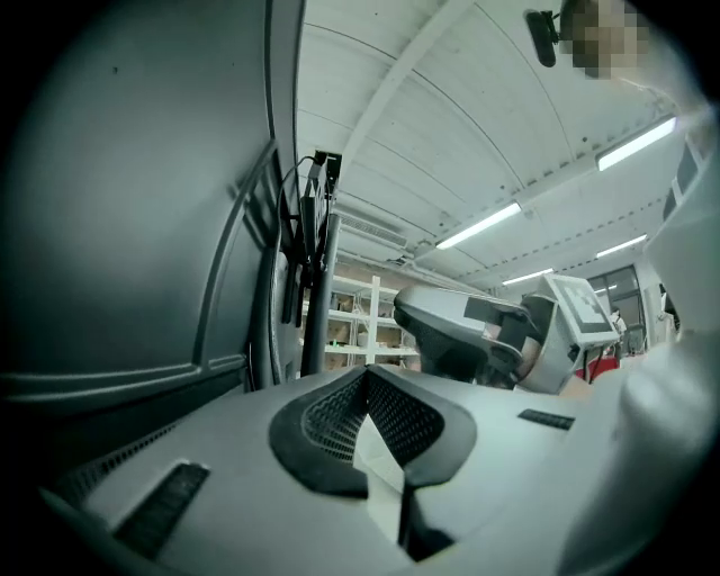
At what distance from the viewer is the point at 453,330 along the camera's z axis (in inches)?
4.66

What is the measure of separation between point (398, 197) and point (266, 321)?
2.25 m

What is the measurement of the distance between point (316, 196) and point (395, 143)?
1710 millimetres

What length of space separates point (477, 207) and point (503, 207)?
1.830ft

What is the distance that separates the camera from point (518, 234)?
2264 mm

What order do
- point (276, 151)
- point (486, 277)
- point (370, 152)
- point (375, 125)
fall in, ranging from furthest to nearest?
point (486, 277), point (370, 152), point (375, 125), point (276, 151)

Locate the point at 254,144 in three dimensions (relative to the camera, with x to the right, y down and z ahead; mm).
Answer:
(-140, -183, 164)

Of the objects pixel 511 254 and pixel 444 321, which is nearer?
pixel 444 321

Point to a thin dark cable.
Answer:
[402,512]

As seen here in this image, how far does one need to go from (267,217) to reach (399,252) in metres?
2.69

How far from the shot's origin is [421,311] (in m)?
0.14

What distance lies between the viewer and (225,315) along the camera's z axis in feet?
0.56

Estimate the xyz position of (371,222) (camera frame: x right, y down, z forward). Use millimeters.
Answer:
(161, -979, 2611)

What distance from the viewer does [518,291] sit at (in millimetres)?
4154

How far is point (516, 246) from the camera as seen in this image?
2.59m

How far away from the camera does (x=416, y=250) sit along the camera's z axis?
10.490 ft

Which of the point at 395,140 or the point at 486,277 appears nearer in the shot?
the point at 395,140

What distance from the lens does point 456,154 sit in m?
1.35
